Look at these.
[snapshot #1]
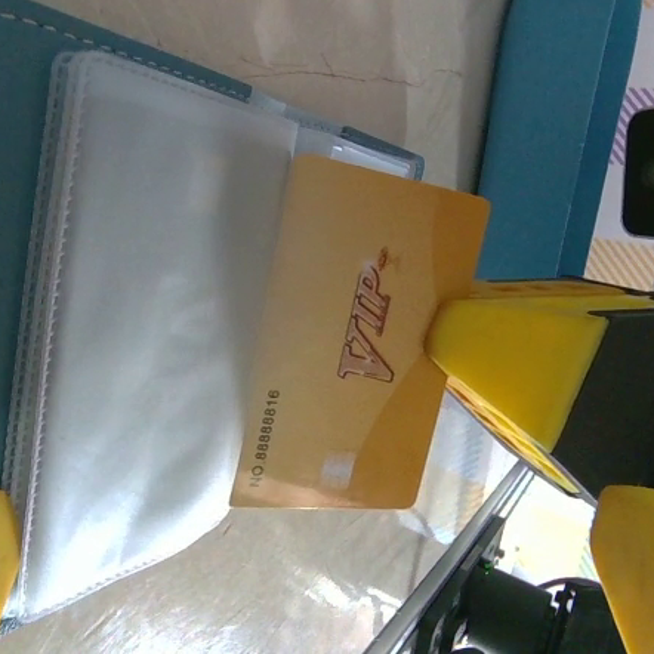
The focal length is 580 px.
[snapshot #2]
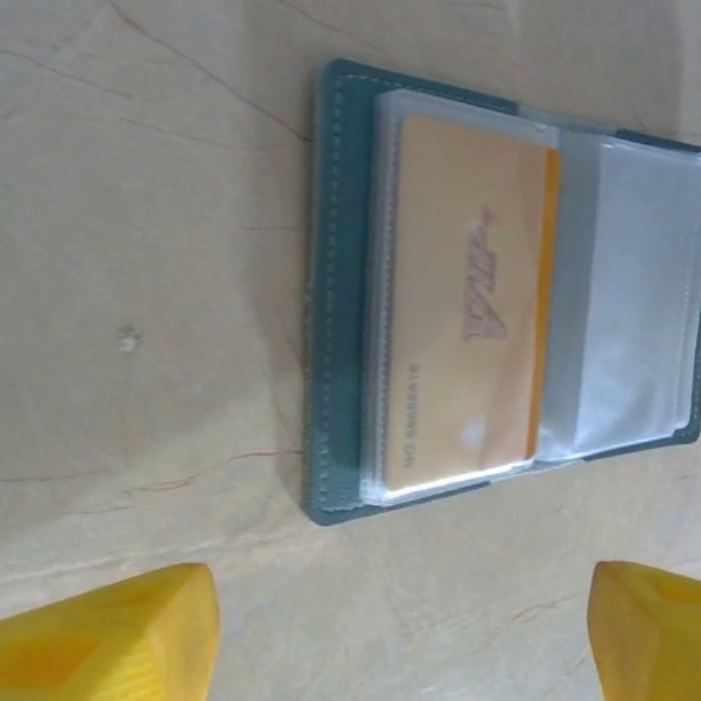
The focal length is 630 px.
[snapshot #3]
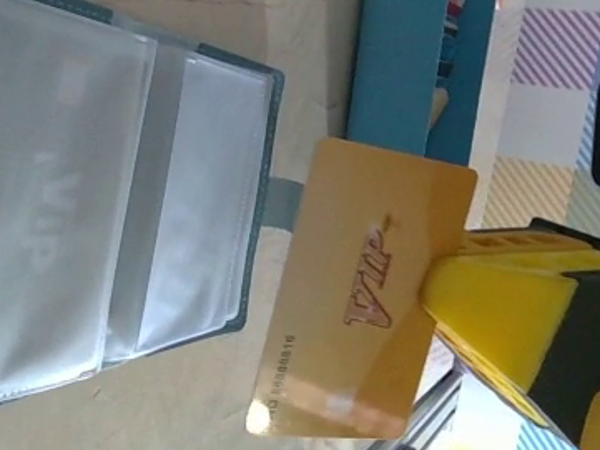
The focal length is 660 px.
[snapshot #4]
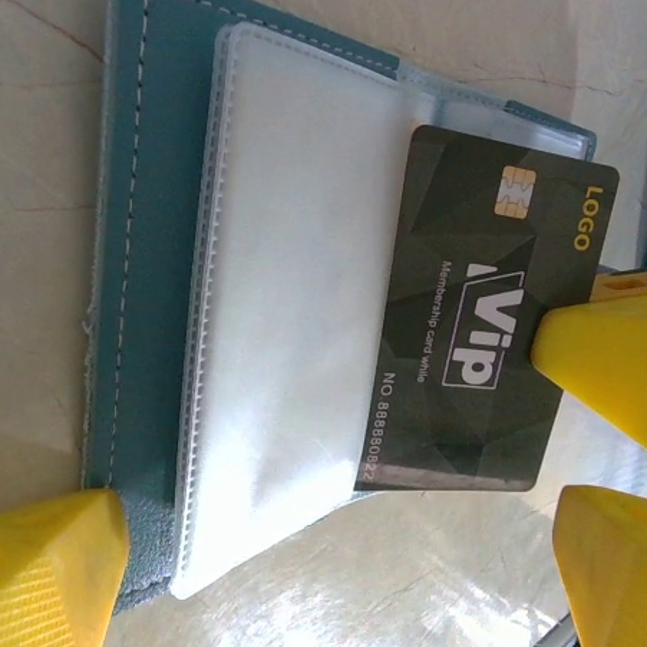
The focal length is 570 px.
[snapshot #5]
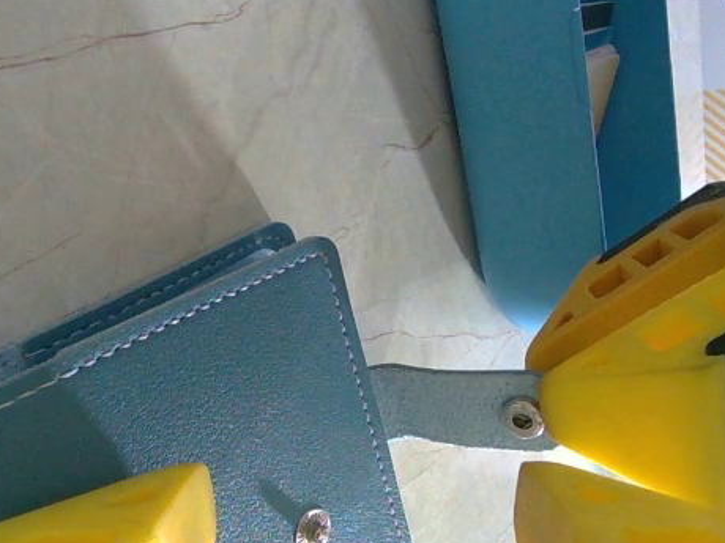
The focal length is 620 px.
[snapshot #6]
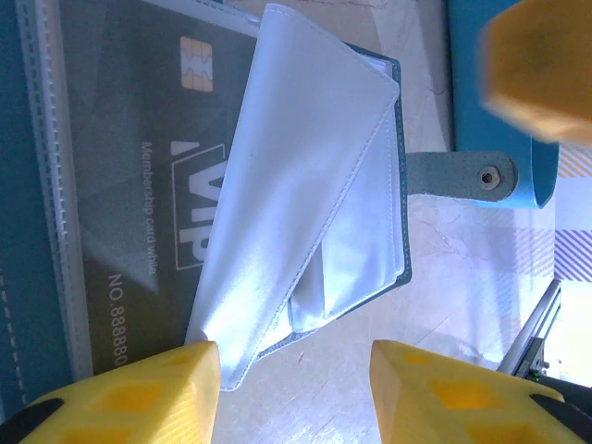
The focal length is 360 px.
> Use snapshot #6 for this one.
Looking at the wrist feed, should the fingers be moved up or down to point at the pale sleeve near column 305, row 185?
The answer is up.
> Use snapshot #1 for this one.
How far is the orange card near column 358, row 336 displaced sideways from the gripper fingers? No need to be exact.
14 millimetres to the right.
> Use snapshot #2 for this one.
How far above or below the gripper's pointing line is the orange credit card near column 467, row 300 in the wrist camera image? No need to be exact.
Target offset 17 millimetres up.
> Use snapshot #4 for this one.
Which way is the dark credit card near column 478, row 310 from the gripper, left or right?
From what I can see, right.
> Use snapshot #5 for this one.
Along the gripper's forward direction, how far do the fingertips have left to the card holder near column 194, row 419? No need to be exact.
7 millimetres ahead.
